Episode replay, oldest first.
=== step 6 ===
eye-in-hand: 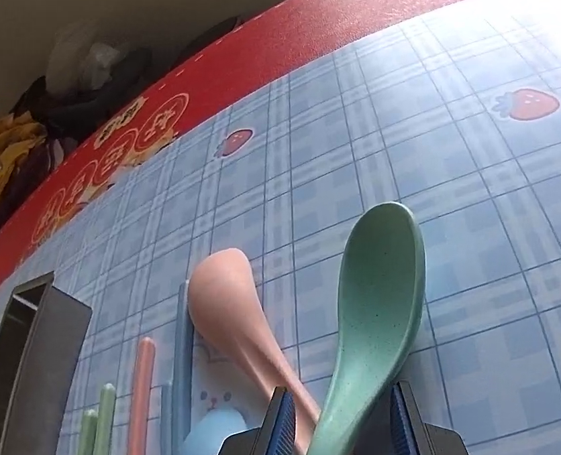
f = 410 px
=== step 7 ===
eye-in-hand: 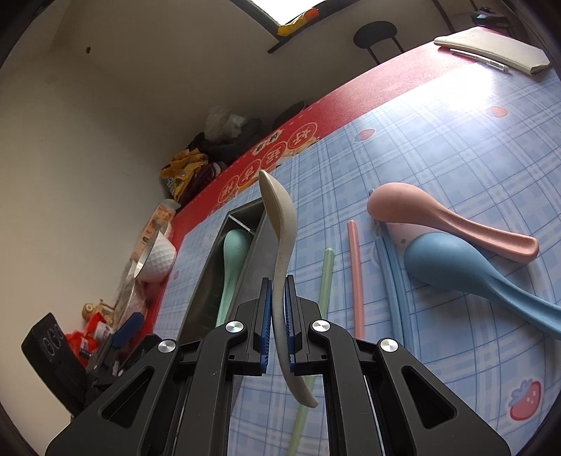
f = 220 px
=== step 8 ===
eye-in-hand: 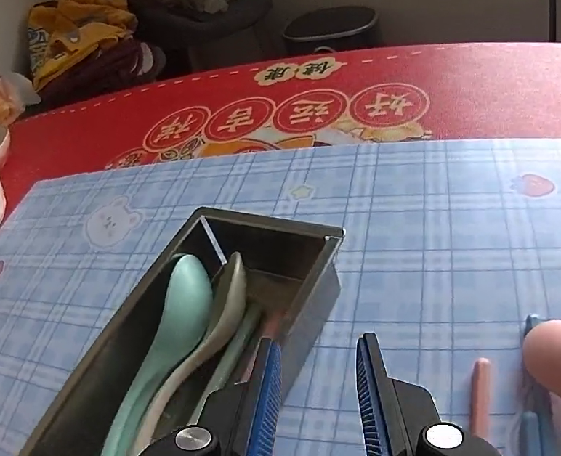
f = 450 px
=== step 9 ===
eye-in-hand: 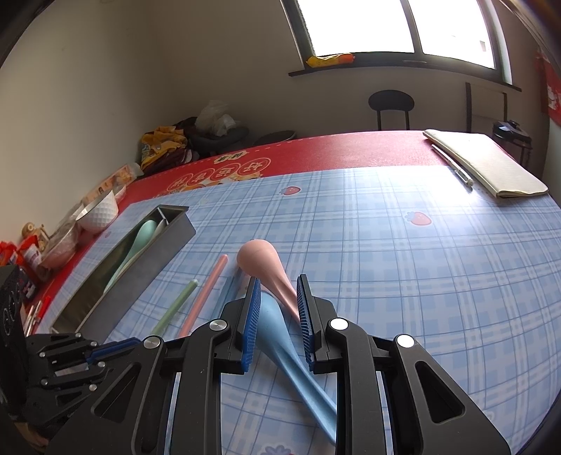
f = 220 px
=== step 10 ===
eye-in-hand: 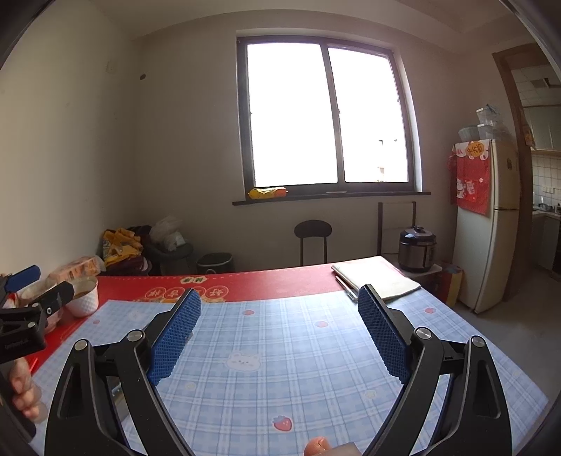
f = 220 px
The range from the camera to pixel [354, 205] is 1455 millimetres.
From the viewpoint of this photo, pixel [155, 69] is 1129 millimetres away.
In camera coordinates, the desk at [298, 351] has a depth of 363 millimetres.
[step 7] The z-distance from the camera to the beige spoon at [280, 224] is 120 millimetres.
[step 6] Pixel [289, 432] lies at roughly 103 millimetres from the camera.
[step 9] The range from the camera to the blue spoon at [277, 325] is 141 millimetres.
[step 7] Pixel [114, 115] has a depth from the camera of 854 millimetres.
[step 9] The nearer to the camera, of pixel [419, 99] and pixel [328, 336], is pixel [328, 336].
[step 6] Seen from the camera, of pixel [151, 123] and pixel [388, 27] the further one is pixel [151, 123].
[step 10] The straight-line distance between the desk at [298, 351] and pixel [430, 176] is 1775 millimetres.
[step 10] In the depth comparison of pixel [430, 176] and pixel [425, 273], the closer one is pixel [425, 273].
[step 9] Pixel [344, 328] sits 74 millimetres from the camera.
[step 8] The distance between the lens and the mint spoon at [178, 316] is 223 millimetres.
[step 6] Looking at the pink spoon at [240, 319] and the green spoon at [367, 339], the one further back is the pink spoon.
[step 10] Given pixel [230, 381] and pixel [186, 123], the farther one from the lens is pixel [186, 123].
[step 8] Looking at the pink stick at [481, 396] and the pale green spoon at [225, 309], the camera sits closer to the pink stick.
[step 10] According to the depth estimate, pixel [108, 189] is 1022 millimetres from the camera.
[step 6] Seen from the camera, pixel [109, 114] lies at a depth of 1005 millimetres.
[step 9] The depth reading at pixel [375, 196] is 247 millimetres.
